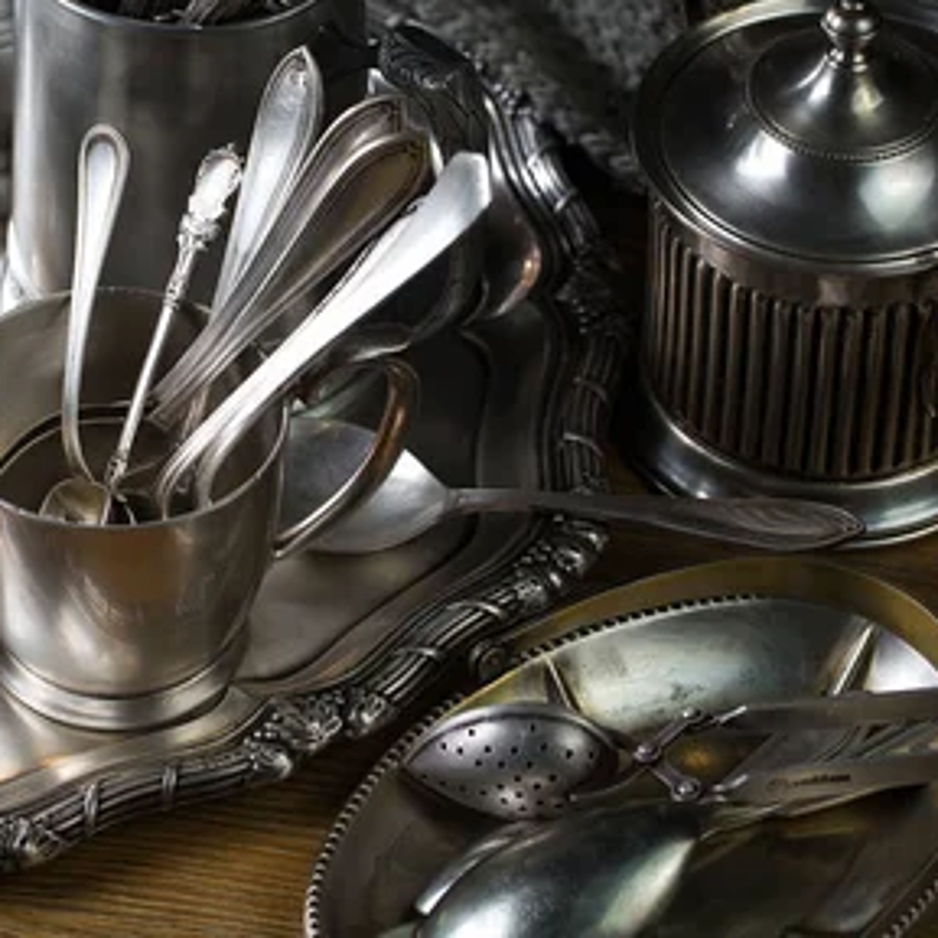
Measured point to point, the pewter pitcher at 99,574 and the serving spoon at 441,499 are 0.14m apart.
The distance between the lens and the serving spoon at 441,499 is 1.25m.
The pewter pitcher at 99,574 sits 1.16m from the camera.
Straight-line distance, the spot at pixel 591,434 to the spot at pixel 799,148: 0.12m.
